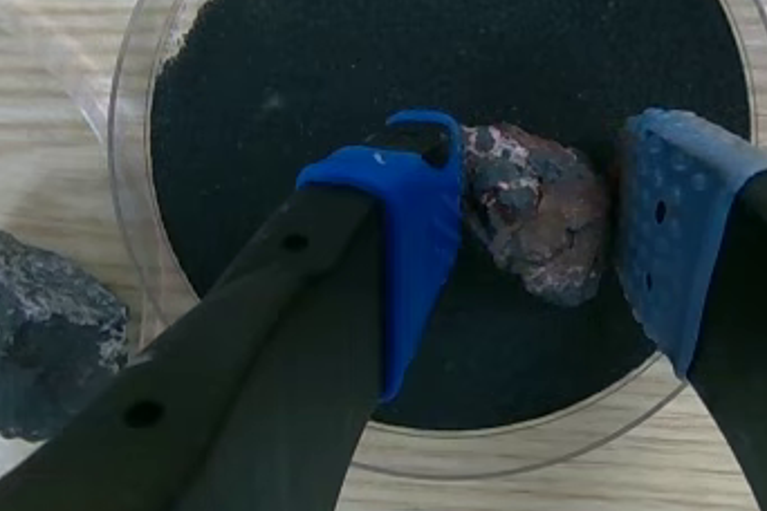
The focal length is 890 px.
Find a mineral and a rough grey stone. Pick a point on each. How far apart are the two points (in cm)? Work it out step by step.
Mineral: pixel (539, 220), depth ≈ 14.5 cm
Rough grey stone: pixel (21, 328), depth ≈ 11.8 cm
Offset in the image plane ≈ 7.3 cm
Depth offset = 14.5 - 11.8 = 2.7 cm
Total distance = sqrt(offset in the image plane^2 + depth offset^2) = sqrt(7.3^2 + 2.7^2) = 7.8 cm
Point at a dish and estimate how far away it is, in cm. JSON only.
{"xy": [133, 86], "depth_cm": 13.2}
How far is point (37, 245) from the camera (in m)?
0.136
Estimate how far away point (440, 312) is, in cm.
13.4
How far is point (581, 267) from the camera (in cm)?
14.8
